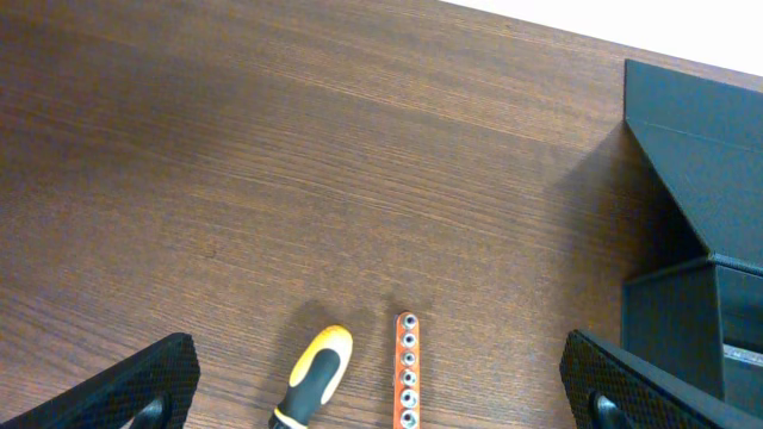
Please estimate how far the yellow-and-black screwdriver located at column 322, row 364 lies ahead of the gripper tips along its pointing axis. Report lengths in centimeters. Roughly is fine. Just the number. 11
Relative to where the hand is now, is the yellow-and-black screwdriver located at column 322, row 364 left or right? left
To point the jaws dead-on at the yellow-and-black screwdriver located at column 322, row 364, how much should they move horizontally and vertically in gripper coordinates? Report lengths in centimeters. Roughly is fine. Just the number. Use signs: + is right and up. (-4, -12)
